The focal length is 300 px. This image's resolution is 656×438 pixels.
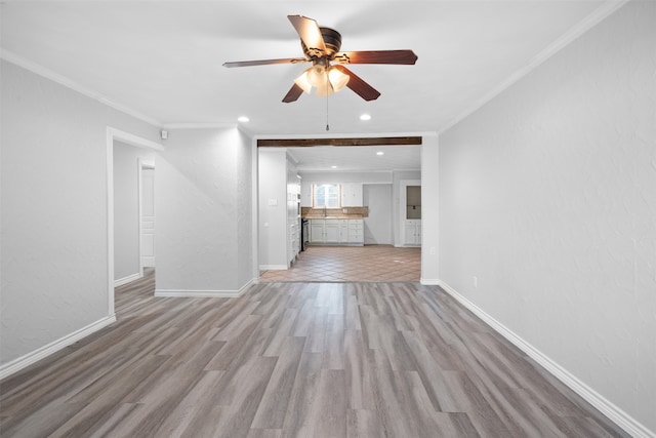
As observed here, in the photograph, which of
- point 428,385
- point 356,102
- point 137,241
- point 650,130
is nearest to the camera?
point 650,130

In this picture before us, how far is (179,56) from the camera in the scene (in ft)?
7.65

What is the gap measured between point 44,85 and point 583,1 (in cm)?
399

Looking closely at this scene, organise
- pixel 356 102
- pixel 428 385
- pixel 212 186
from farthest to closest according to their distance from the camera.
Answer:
pixel 212 186
pixel 356 102
pixel 428 385

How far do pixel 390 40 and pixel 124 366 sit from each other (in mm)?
3181

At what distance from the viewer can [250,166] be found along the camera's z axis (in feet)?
15.7

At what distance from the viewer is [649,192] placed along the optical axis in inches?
60.9

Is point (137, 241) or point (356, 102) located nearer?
point (356, 102)

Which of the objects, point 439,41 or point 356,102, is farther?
point 356,102

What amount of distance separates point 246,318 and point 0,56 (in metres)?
3.02

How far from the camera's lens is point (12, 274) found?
232 cm

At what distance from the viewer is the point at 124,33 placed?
2.02 meters

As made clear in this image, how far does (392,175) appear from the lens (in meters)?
9.59

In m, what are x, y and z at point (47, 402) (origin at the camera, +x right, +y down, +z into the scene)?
(-1.81, 1.19, 1.94)

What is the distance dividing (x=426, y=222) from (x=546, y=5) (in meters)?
3.31

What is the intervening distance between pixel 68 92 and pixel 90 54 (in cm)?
76

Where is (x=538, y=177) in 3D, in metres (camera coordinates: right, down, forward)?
(1.67, -0.33, 2.38)

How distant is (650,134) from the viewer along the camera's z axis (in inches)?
60.9

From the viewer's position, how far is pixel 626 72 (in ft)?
5.49

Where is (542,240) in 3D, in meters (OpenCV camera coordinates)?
(1.68, 0.17, 2.34)

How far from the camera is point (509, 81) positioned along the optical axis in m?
2.75

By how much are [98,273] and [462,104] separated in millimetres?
4368

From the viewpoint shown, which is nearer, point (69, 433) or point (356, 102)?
point (69, 433)
